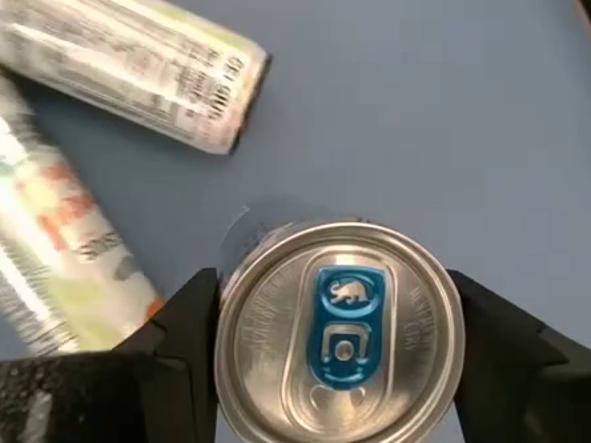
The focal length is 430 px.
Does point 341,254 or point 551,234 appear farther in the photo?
point 551,234

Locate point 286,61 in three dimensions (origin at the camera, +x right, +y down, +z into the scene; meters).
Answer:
(-0.005, -0.088, 0.237)

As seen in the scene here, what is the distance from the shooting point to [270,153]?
236mm

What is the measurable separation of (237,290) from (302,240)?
0.015 meters

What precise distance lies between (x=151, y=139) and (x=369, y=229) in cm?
17.5

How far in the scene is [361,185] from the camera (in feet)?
0.801

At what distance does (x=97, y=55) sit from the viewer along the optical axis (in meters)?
0.173

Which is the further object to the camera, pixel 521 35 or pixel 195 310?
pixel 521 35

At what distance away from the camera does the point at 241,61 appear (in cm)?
18.5

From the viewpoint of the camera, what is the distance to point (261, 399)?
7.9cm

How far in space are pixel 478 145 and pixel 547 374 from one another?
21.7 centimetres

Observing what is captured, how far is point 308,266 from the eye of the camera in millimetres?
80

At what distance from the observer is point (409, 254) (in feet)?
0.267

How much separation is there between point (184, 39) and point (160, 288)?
0.406 feet

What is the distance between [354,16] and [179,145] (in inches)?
4.84

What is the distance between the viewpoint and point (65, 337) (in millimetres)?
169

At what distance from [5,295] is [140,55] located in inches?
4.34

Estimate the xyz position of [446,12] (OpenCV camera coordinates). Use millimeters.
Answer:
(89, -123, 251)

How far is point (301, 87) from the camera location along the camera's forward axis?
238mm

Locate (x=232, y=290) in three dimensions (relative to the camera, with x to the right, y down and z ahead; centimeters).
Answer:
(-1.2, 1.3, 7.9)

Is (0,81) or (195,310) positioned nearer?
(195,310)

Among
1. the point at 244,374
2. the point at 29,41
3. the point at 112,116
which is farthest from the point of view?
the point at 112,116

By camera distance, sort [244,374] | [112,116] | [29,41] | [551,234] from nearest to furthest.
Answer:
1. [244,374]
2. [29,41]
3. [112,116]
4. [551,234]
